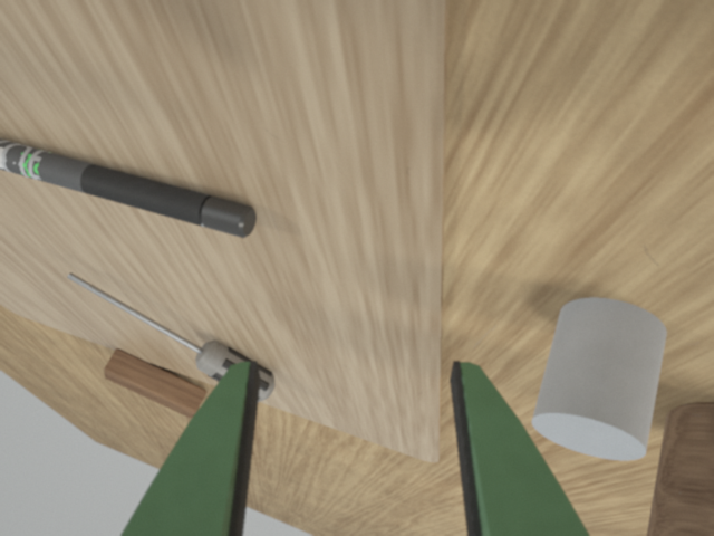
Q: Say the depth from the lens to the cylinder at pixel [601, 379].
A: 6.2 inches
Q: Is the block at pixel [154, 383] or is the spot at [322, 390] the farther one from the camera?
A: the block at pixel [154, 383]
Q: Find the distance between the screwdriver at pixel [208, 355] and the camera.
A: 12.6 inches
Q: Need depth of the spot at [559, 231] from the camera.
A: 6.0 inches
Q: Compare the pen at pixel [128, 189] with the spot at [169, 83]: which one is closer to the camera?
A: the spot at [169, 83]
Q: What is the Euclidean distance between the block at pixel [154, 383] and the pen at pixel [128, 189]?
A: 10.6 inches
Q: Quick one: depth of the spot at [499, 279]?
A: 7.1 inches
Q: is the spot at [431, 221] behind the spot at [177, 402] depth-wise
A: no
